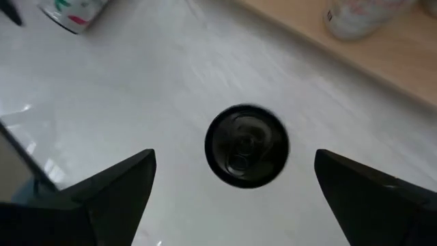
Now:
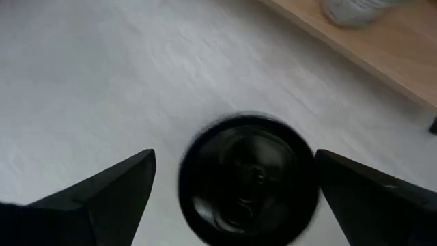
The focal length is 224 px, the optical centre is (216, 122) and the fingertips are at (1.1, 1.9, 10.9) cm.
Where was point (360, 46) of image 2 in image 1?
[359, 56]
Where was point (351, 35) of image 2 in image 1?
[353, 48]
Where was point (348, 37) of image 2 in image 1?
[349, 50]
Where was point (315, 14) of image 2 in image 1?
[320, 32]
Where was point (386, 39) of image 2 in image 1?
[382, 50]
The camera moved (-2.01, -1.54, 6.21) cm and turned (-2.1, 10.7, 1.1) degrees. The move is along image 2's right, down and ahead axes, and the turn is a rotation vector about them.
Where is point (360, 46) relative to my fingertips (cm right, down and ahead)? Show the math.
Same point in image 1: (359, 56)
Lens distortion: small
Without the rotation = (359, 56) rotated by (2.1, -10.7, -1.1) degrees = (306, 51)
Shift in x = 306 - 360 = -54 px
Pixels from centre = 306 - 216 = 90 px
Depth = (focal length * move right - pixels from centre * move ahead) / shift = (224 * (-2.01) - 90 * 6.21) / (-54) = (-450.24 - 558.9) / (-54) = -1009.14 / (-54) = 18.7 cm
Right of the camera: about 12.2 cm
Down from the camera: about -6.4 cm
From the fingertips = (right, down, depth) - fingertips = (12.2, -6.4, 18.7) - (1.1, 1.9, 10.9) = (11.1, -8.3, 7.8) cm
Would closing now pinch that exact spot? no
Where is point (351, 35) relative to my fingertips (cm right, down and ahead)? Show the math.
Same point in image 1: (353, 48)
Lens distortion: small
Without the rotation = (353, 48) rotated by (2.1, -10.7, -1.1) degrees = (301, 44)
Shift in x = 301 - 351 = -50 px
Pixels from centre = 301 - 216 = 85 px
Depth = (focal length * move right - pixels from centre * move ahead) / shift = (224 * (-2.01) - 85 * 6.21) / (-50) = (-450.24 - 527.85) / (-50) = -978.09 / (-50) = 19.6 cm
Right of the camera: about 12.0 cm
Down from the camera: about -7.7 cm
From the fingertips = (right, down, depth) - fingertips = (12.0, -7.7, 19.6) - (1.1, 1.9, 10.9) = (10.9, -9.6, 8.7) cm
Would closing now pinch that exact spot? no
